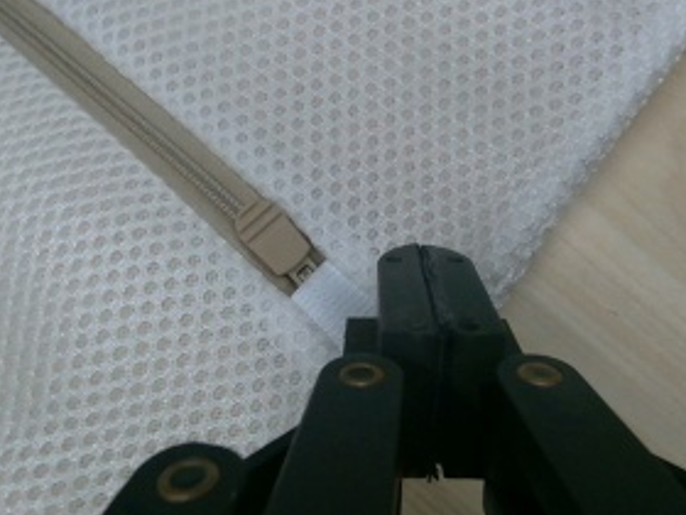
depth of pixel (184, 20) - 14cm
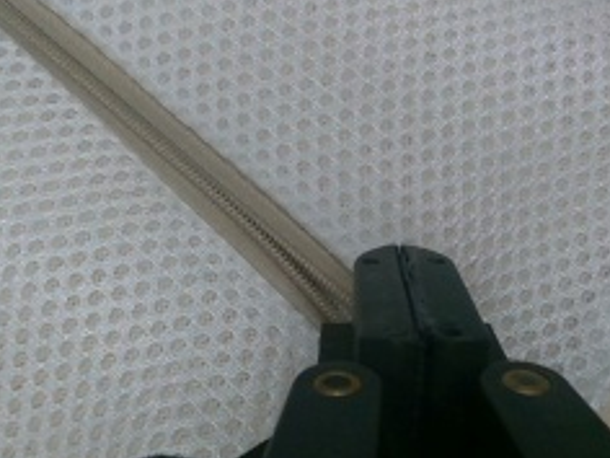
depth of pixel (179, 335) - 10cm
